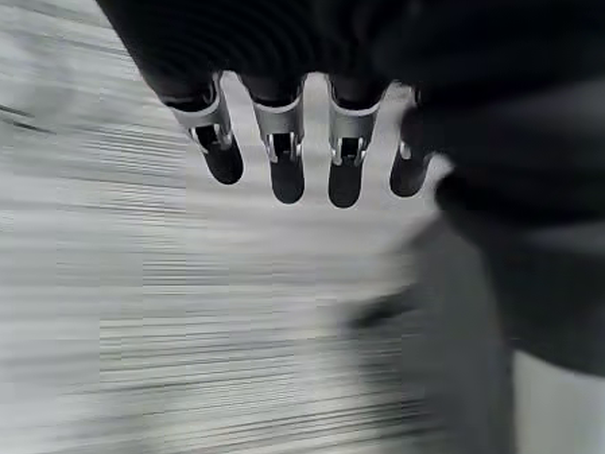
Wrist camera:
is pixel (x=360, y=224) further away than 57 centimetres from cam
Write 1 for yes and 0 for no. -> 1
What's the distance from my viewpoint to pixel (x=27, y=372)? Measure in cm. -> Around 52.5 centimetres.
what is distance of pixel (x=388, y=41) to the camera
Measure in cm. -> Close to 6.7 centimetres.
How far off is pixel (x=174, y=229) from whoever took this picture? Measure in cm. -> The depth is 66.6 centimetres.
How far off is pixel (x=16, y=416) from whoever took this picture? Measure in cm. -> The depth is 50.2 centimetres.
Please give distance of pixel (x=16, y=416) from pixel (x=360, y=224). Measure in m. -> About 0.589 metres apart.
